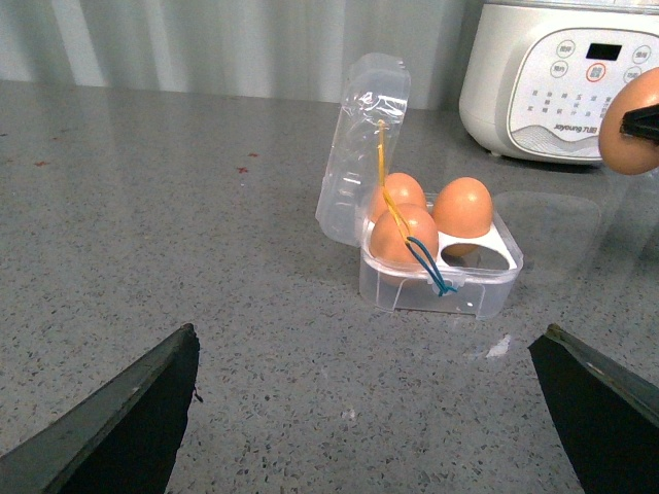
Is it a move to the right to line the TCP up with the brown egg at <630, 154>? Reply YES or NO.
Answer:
YES.
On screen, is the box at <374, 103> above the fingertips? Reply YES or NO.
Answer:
YES.
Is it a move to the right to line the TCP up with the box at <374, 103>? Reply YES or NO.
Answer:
YES.
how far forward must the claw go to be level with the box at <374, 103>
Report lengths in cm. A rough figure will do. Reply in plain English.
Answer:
Counting only the direction the gripper points, the box at <374, 103> is ahead of the jaw tips by 12 centimeters.
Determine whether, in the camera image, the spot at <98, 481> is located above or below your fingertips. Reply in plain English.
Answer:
The spot at <98, 481> appears below the fingertips in the camera image.
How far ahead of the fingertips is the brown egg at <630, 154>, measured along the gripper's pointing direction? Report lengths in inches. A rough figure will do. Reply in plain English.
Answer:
For the fingertips to be even with the brown egg at <630, 154>, the arm must advance 6 inches.
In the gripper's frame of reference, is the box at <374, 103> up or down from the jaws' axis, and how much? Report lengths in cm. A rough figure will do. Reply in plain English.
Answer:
The gripper's vertical error to the box at <374, 103>, expressed in its own frame, is 4 centimeters up.
